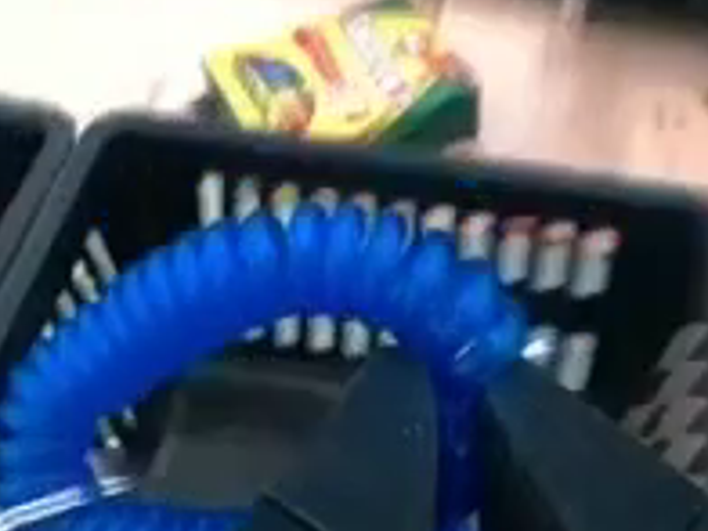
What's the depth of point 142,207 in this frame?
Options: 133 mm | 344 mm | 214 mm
214 mm
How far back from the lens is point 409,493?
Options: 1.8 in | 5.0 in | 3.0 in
3.0 in
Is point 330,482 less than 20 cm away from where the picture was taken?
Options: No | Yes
Yes
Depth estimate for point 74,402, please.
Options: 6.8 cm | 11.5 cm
11.5 cm
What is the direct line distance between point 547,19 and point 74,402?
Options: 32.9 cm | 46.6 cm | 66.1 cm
46.6 cm
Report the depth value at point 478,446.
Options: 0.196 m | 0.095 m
0.095 m
